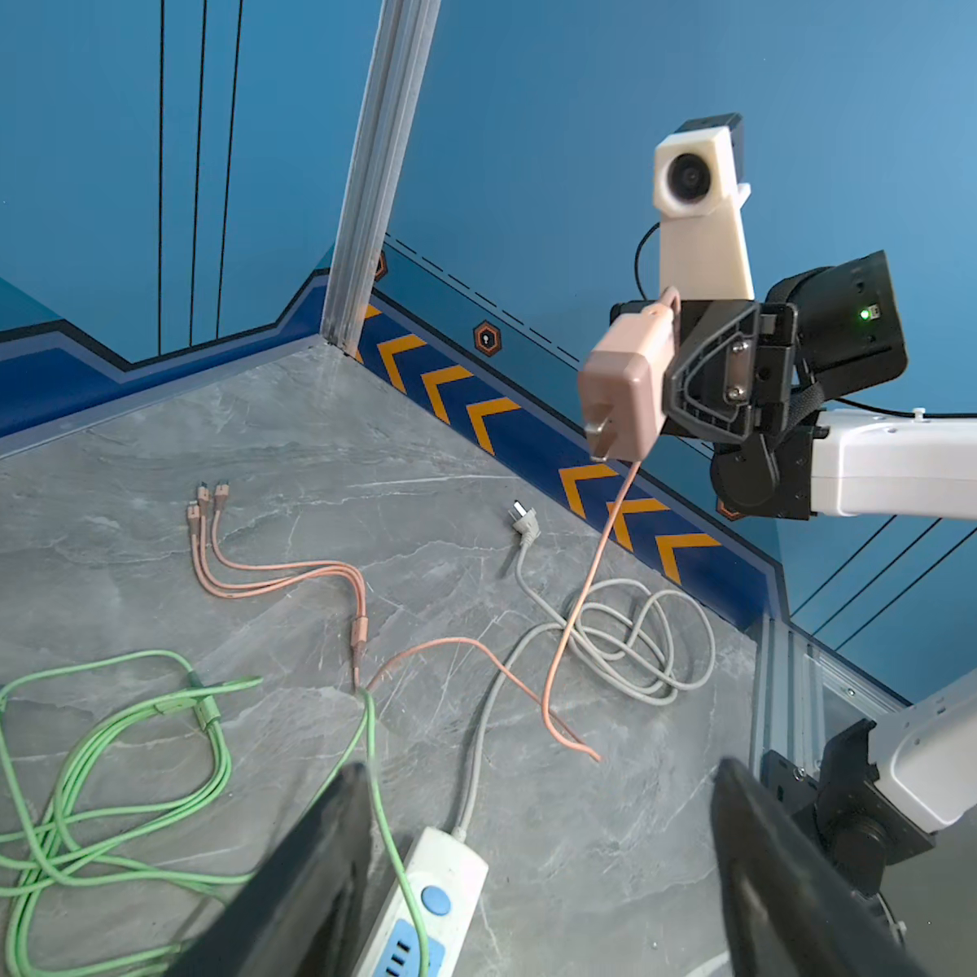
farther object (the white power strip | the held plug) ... The white power strip.
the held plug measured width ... 3.1 cm.
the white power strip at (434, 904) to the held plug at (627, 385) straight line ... 32.8 cm.
